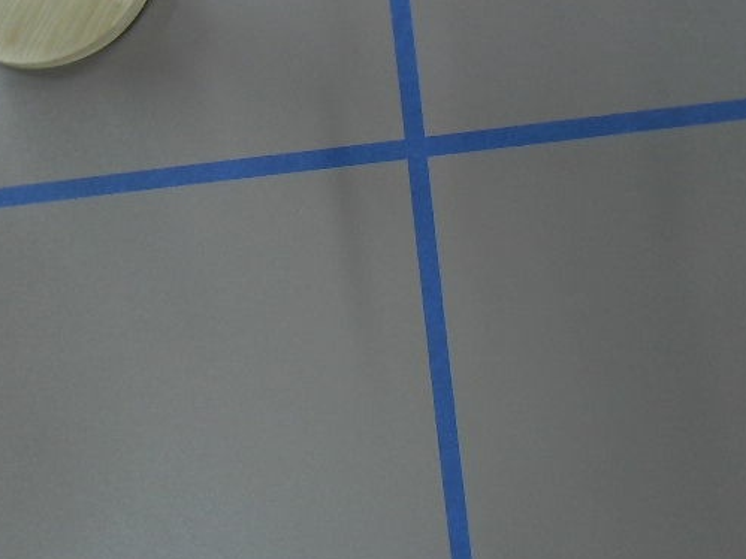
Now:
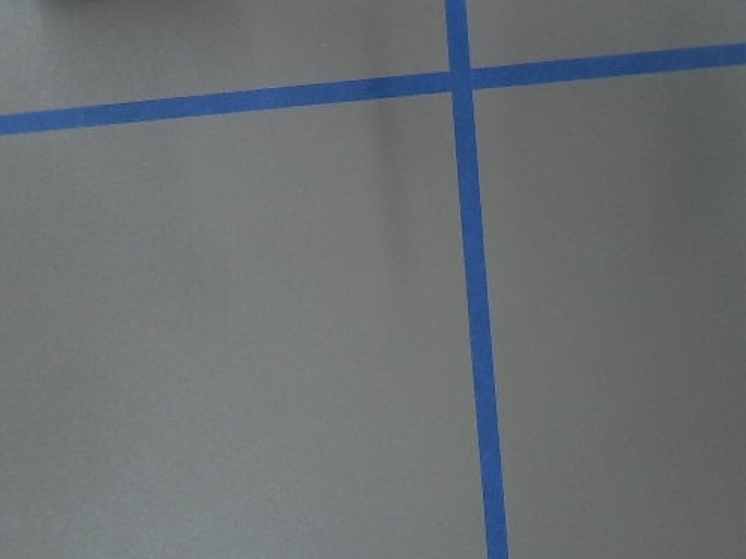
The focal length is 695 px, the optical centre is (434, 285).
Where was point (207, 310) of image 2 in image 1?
[175, 376]
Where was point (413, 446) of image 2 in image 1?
[380, 504]
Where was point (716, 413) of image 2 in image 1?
[673, 463]
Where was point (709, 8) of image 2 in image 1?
[651, 73]
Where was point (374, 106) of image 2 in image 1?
[333, 175]
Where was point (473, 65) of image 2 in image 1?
[427, 133]
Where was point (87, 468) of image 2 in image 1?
[62, 535]
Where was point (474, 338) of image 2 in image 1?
[437, 397]
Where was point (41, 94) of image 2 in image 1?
[9, 171]
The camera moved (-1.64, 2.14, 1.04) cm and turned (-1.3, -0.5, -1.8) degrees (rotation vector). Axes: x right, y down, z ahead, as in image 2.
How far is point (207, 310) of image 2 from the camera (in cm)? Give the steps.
In image 1: (175, 376)
Lens distortion: small
Without the rotation = (175, 376) rotated by (1.3, 0.5, 1.8) degrees = (180, 352)
Disparity in y = 352 - 310 = 42 px
Pixels from centre = 352 - 285 = 67 px
Depth = (focal length * move down - pixels from centre * move ahead) / disparity = (695 * 2.14 - 67 * 1.04) / 42 = (1487.3 - 69.68) / 42 = 1417.62 / 42 = 33.8 cm
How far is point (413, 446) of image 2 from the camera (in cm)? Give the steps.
In image 1: (380, 504)
Lens distortion: small
Without the rotation = (380, 504) rotated by (1.3, 0.5, 1.8) degrees = (380, 485)
Disparity in y = 485 - 446 = 39 px
Pixels from centre = 485 - 285 = 200 px
Depth = (focal length * move down - pixels from centre * move ahead) / disparity = (695 * 2.14 - 200 * 1.04) / 39 = (1487.3 - 208) / 39 = 1279.3 / 39 = 32.8 cm
